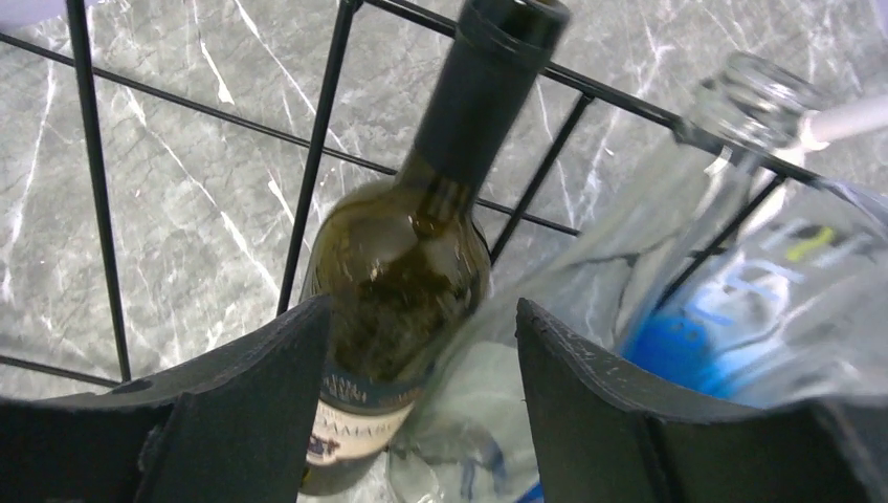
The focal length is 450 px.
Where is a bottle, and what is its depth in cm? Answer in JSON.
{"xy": [399, 264], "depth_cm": 16.3}
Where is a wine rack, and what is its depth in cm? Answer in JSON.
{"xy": [596, 93], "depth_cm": 15.5}
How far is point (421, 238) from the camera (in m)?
0.16
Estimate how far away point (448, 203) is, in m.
0.16
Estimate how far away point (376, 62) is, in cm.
34.8
